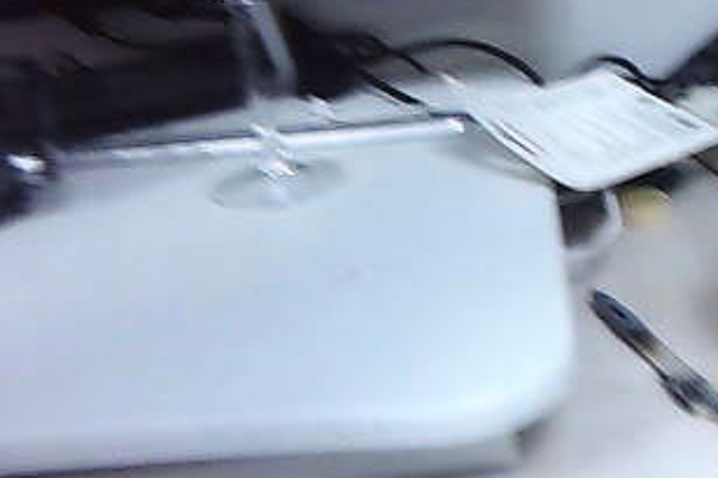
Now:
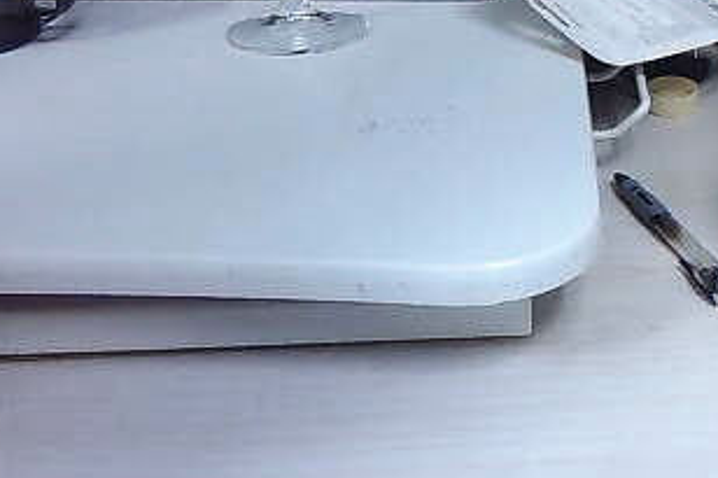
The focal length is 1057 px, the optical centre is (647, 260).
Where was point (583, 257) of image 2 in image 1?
[560, 387]
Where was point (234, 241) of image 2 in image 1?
[220, 402]
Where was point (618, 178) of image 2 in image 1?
[595, 295]
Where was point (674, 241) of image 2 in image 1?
[652, 354]
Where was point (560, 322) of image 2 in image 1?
[546, 447]
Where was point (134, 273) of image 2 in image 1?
[125, 443]
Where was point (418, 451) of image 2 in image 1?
out of view
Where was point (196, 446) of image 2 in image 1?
out of view
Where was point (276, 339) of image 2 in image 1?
out of view
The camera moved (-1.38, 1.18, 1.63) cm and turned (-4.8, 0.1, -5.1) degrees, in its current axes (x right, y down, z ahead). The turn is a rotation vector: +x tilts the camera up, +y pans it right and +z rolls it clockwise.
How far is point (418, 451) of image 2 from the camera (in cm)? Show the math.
Match in image 1: out of view, so can't triangulate
Depth by eye ~ 37.1 cm
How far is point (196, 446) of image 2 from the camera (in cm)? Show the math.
Match in image 1: out of view, so can't triangulate
Depth by eye ~ 37.1 cm
